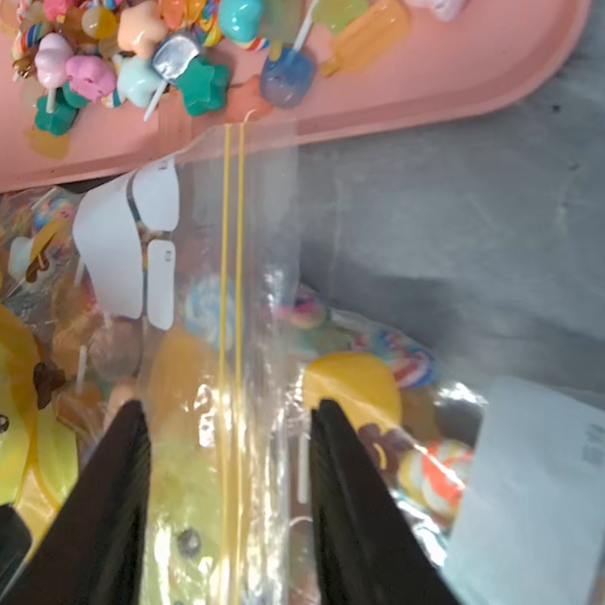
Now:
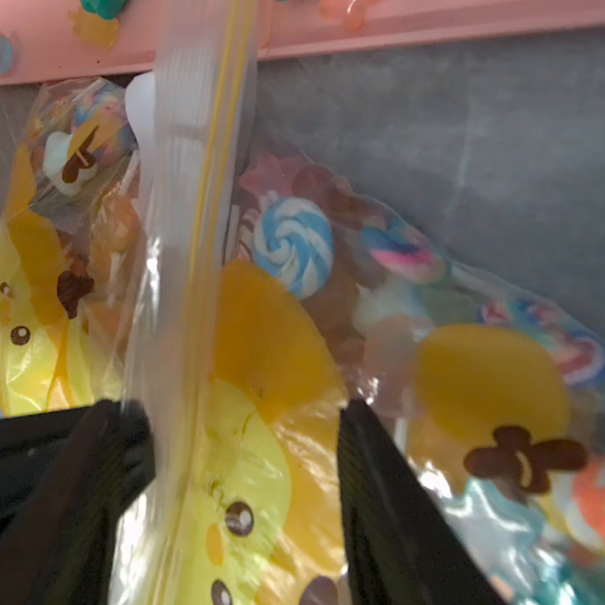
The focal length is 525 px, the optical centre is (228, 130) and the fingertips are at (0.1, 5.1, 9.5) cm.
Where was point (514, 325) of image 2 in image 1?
[370, 350]
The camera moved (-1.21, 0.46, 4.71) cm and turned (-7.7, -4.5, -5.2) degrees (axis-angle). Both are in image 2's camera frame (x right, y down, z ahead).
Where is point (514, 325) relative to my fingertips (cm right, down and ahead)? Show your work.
In image 1: (370, 350)
Lens distortion: small
With the camera's turn undone = (370, 350) rotated by (7.7, 4.5, 5.2) degrees = (390, 288)
Shift in x = 390 - 514 = -124 px
Pixels from centre = 390 - 228 = 162 px
Depth = (focal length · move right - pixels from centre · move ahead) / shift = (525 · (-1.21) - 162 · 4.71) / (-124) = (-635.25 - 763.02) / (-124) = -1398.27 / (-124) = 11.3 cm
Right of the camera ≈ 6.2 cm
Down from the camera ≈ 3.9 cm
Offset = (right, down, depth) - fingertips = (6.2, 3.9, 11.3) - (0.1, 5.1, 9.5) = (6.1, -1.2, 1.8) cm
Between the fingers? no
